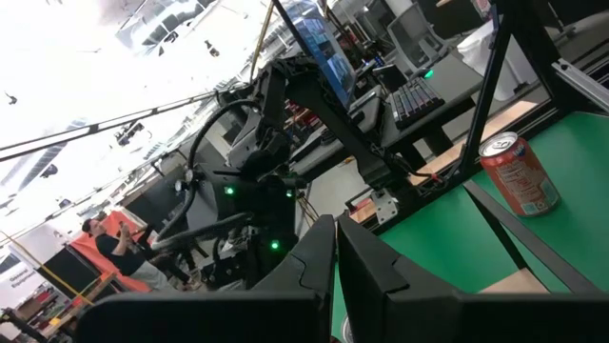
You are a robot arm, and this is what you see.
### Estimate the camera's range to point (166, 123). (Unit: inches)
181.1

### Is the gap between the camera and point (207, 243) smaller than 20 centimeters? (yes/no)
No

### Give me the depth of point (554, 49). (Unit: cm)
55.9

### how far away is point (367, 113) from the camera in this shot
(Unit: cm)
111.0

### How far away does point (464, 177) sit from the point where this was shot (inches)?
25.8

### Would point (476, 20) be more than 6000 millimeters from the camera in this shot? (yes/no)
No

